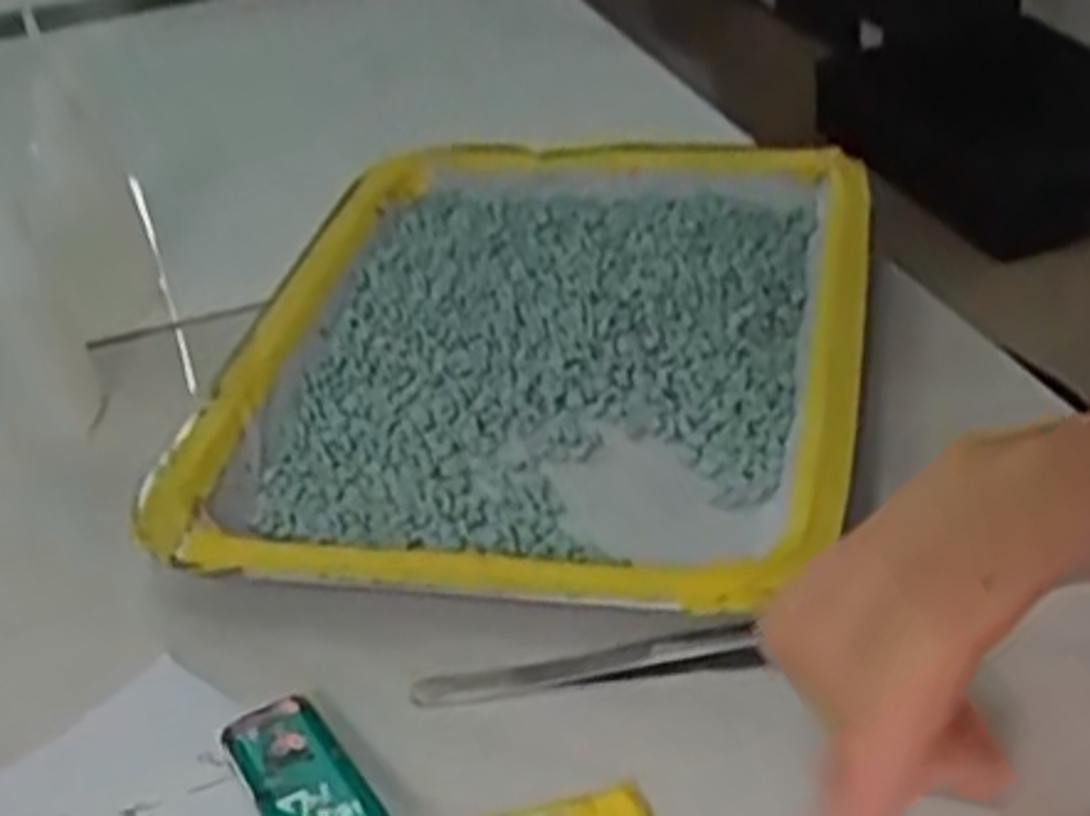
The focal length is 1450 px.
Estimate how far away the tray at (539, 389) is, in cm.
44.9
